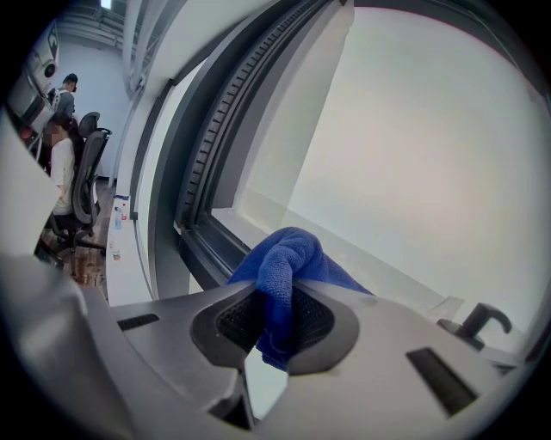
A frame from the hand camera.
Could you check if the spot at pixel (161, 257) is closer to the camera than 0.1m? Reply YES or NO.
NO

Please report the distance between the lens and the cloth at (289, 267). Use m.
0.089

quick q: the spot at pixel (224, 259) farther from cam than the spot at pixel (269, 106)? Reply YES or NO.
NO

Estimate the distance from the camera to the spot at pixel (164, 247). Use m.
0.175

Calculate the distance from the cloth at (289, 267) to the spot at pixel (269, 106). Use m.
0.226

